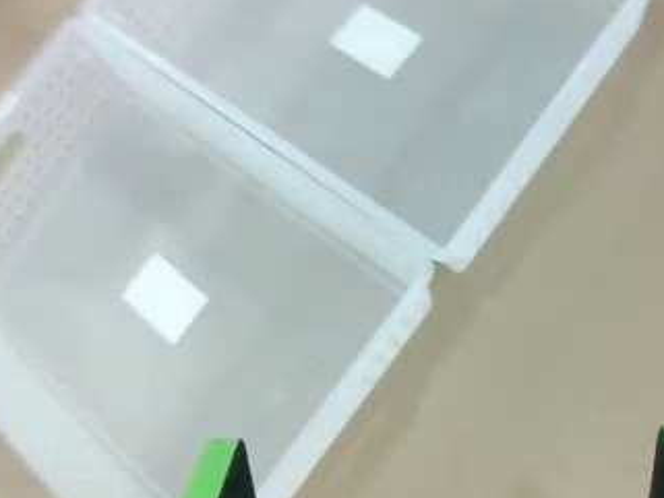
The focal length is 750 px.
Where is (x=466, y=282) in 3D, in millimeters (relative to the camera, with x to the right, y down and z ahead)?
(74, 18, 408)

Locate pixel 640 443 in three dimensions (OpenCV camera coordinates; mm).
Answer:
(158, 103, 358)

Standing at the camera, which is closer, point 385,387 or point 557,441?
point 557,441

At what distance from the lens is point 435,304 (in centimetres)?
41.0

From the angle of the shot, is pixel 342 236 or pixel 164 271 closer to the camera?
pixel 342 236

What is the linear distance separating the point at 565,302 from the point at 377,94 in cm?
17.0

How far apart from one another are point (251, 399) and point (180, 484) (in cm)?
6.8

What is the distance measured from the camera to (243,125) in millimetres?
389

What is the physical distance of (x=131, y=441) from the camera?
0.44 meters

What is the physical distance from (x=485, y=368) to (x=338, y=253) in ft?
0.35

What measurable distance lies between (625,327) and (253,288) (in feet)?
0.70

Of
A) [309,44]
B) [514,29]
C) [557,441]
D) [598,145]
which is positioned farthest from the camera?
[309,44]

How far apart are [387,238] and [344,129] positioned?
11.3cm

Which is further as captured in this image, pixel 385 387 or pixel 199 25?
pixel 199 25

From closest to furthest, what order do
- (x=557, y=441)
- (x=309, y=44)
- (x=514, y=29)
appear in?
(x=557, y=441) → (x=514, y=29) → (x=309, y=44)

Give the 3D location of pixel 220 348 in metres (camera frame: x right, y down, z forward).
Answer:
(-0.067, 0.058, 0.439)

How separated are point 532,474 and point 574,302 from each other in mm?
95

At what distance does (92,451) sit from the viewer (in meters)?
0.43

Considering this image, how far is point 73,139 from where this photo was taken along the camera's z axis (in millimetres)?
495

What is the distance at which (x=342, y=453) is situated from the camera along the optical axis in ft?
1.32

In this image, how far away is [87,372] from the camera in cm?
46.2

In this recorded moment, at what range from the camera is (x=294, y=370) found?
0.42 metres

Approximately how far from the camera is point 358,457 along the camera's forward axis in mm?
400
